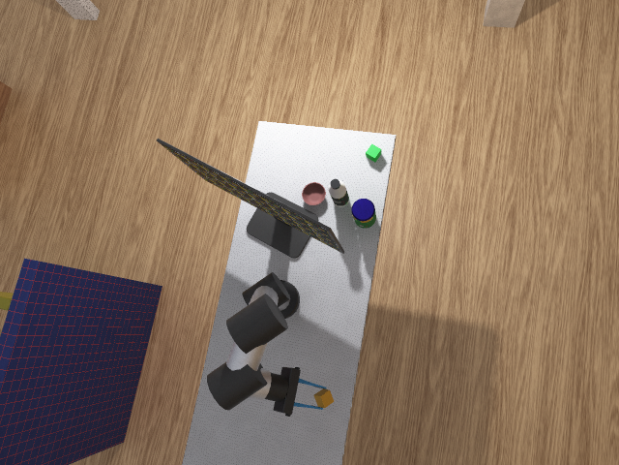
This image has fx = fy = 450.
**What distance separates the point at [308, 218] from the monitor located at [262, 221]? (in meters)**
0.53

**Please tell me the depth of the bottle located at [338, 193] as seen from the camera. (in meters)**
1.42

**Between the bottle located at [338, 193] and the bowl located at [313, 194], how far is it? (in meters)**
0.17

**I need to know: is the monitor located at [262, 221] nearer the camera than the point at [183, 277] is? (yes/no)**
Yes

